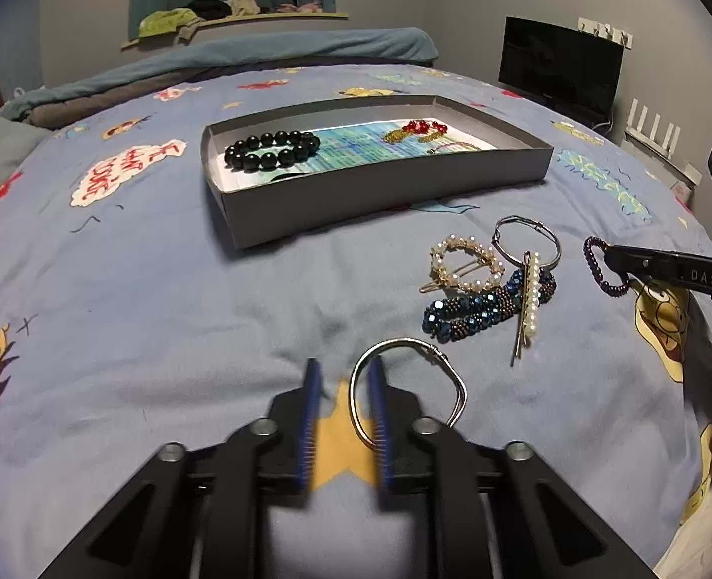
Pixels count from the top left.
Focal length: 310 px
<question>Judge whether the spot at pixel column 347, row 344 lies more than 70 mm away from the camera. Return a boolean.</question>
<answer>true</answer>
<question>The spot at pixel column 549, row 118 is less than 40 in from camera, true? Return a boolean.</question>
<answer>true</answer>
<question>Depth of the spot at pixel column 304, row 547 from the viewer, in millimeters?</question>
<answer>68 mm</answer>
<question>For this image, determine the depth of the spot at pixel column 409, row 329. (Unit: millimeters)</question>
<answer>128 mm</answer>
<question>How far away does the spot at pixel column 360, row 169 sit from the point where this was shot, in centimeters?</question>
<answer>16.1 cm</answer>
